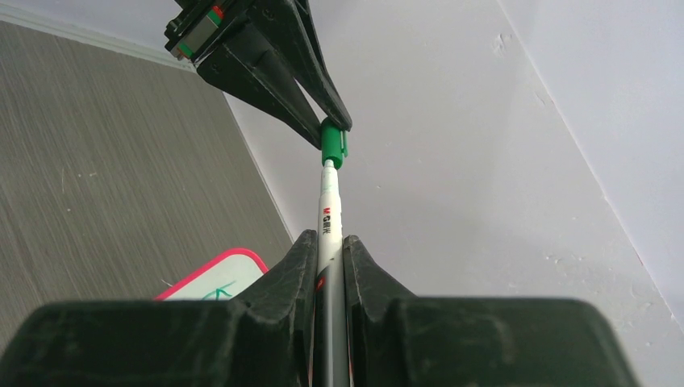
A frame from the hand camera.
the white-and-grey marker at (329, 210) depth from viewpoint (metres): 0.150
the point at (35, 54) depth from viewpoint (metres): 0.499
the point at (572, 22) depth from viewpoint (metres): 0.567
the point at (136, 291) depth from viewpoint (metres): 0.463
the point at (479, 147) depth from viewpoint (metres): 0.640
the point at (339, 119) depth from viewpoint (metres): 0.199
